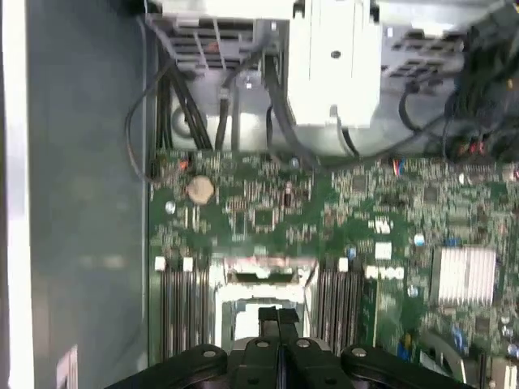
Query: Please report the distance between the lens and the round coin battery.
A) 9.6 inches
B) 15.8 inches
Result: A
Query: How wide should I open the fingers to get around the round coin battery?
A) 1.7 inches
B) 0.8 inches
Result: B
Query: The finned heatsink is how far from the camera?
A) 79.3 inches
B) 9.8 inches
C) 39.5 inches
D) 19.7 inches
Result: B
